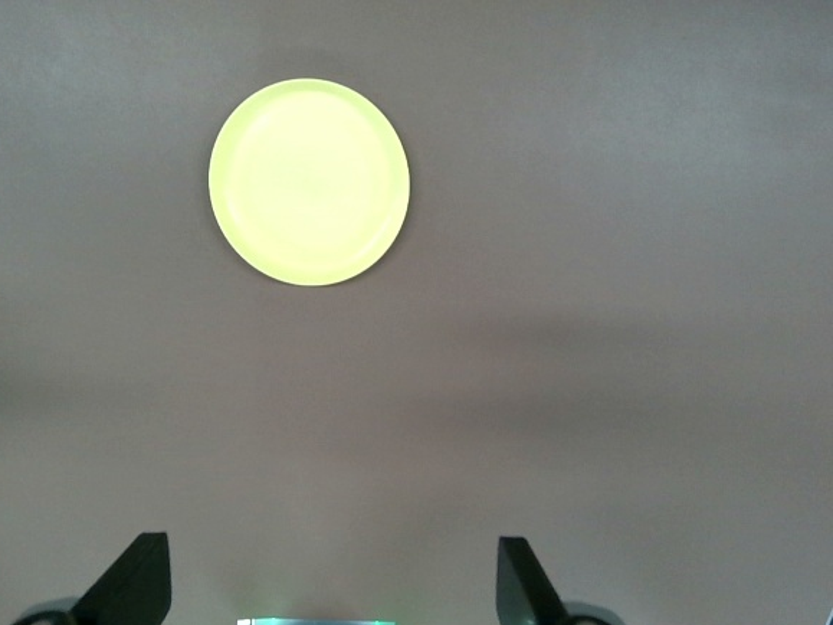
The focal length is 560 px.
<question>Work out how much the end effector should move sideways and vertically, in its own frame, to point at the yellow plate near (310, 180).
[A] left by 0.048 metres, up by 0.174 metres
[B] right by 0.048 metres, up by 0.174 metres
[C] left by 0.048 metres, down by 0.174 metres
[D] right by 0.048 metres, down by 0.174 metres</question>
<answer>A</answer>
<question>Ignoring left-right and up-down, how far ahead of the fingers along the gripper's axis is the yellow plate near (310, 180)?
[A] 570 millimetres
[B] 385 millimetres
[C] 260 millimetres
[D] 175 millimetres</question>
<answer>B</answer>
